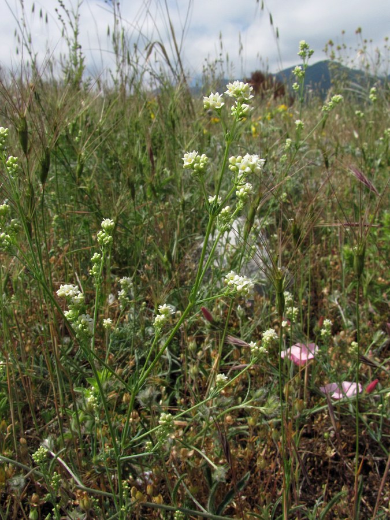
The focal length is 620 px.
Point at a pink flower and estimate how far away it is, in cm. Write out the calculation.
Location: (341, 389)
Opposite edges: (320, 390), (361, 389)
Size in pixels = sqrt((361 - 320)^2 + (390 - 389)^2) = 41 px
Physical size: about 2.8 cm
Depth = focal length * physical size / size in pixels = 620 * 2.8 / 41 = 42.3 cm
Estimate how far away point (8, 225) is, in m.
0.337
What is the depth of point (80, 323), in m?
0.303
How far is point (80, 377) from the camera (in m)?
0.433
